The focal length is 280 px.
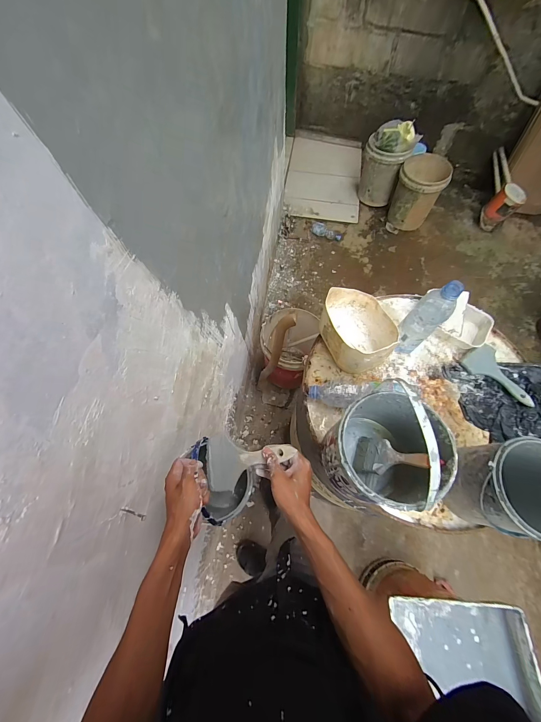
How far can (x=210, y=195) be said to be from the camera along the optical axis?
657 mm

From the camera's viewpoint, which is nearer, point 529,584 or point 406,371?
point 406,371

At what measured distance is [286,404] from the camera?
5.358 ft

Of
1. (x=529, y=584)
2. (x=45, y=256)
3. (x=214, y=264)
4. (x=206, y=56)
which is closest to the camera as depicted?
(x=45, y=256)

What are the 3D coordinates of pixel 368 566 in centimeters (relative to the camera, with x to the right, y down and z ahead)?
(46.0, 95.9, 132.0)

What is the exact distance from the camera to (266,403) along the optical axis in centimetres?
165.8

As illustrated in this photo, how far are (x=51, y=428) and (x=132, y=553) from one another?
1.131 feet

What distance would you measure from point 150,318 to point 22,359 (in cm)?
22.1

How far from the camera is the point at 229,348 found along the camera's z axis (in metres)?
1.029

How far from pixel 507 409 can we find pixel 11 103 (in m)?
0.952

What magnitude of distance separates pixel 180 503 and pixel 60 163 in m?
0.415

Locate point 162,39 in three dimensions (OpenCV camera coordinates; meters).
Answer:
(-0.150, -0.445, 0.392)

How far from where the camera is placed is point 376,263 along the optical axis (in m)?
2.128

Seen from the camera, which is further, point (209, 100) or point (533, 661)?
point (533, 661)

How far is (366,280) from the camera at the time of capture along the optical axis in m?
2.029

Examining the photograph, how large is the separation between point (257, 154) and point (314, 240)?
1.186 m

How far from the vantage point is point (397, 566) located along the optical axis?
3.974 ft

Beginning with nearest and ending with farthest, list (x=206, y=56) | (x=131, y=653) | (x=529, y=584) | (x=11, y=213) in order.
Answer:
(x=11, y=213) < (x=131, y=653) < (x=206, y=56) < (x=529, y=584)

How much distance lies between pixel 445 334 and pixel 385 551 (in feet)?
3.811

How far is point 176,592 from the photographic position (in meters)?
0.382

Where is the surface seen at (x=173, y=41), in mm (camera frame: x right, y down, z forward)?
(-144, -474, 420)

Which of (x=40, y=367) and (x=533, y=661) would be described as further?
(x=533, y=661)

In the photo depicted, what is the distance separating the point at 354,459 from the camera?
61.2cm
